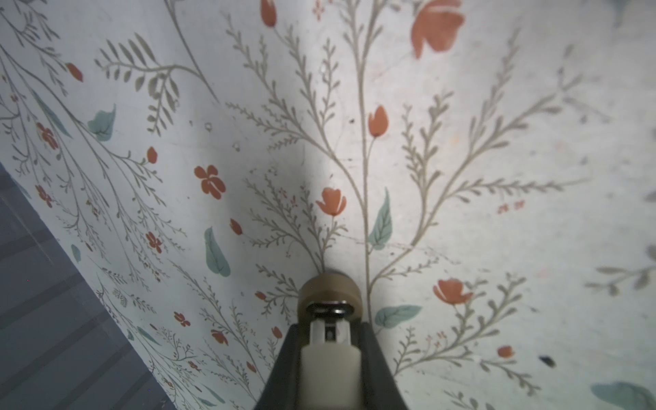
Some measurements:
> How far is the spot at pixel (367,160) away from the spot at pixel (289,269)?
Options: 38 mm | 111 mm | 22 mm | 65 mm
65 mm
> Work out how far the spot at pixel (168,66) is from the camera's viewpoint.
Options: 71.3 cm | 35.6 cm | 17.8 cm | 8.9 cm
8.9 cm
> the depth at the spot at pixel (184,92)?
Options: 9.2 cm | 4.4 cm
9.2 cm
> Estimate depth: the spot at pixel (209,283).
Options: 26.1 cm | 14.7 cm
14.7 cm
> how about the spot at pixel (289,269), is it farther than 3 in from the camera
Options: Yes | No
Yes
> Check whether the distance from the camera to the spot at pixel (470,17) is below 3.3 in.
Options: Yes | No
Yes
